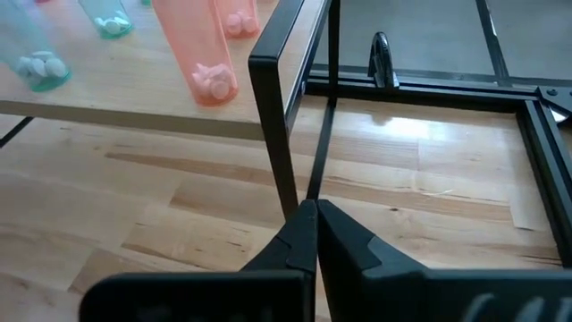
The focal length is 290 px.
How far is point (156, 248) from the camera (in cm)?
25.7
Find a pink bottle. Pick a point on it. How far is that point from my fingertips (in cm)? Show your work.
Where the fingertips would meet: at (320, 210), depth ≈ 10.9 cm
Pink bottle: at (189, 19), depth ≈ 11.2 cm
Forward = object depth - fingertip depth = 11.2 - 10.9 = 0.3 cm
Right of the fingertips ≈ -5.0 cm
Down from the fingertips ≈ -7.4 cm
Straight-line distance = √(forward² + right² + down²) = √(0.3² + (-5.0)² + (-7.4)²) = 8.9 cm
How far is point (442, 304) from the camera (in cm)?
3.6
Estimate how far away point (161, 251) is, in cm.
25.4
